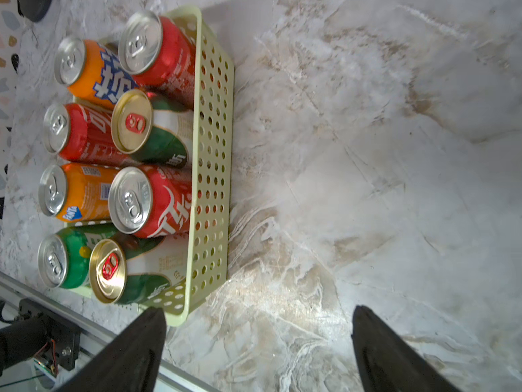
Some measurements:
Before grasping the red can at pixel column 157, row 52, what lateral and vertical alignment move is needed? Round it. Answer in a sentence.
In the plane perpendicular to the gripper's axis, the tool must move to align with the red can at pixel column 157, row 52 by 9 cm left and 10 cm up.
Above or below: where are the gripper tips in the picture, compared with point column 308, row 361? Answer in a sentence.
In the picture, the gripper tips are above point column 308, row 361.
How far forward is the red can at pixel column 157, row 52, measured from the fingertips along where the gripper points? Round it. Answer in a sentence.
In the pointing direction, the distance still to close between the jaws and the red can at pixel column 157, row 52 is 16 cm.
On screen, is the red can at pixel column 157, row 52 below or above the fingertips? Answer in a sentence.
In the picture, the red can at pixel column 157, row 52 is above the fingertips.
